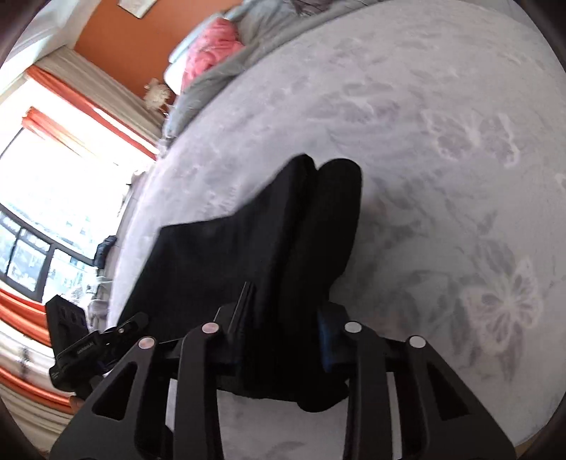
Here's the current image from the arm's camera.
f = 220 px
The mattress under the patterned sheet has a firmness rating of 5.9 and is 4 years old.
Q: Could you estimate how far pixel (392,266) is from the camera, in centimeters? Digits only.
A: 15.1
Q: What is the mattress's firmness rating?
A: The mattress's firmness rating is 5.9.
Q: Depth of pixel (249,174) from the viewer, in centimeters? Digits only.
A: 33.4
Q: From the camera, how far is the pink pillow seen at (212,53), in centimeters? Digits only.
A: 85.4
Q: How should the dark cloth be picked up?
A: Pinch a raised fold of the cloth and lift it slowly so it doesn't drag the bedding along.
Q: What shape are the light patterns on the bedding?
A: Some of them are shaped like butterflies.
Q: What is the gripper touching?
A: The gripper appears to be touching a piece of dark cloth on the bed.
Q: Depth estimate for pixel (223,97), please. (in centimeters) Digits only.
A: 76.9
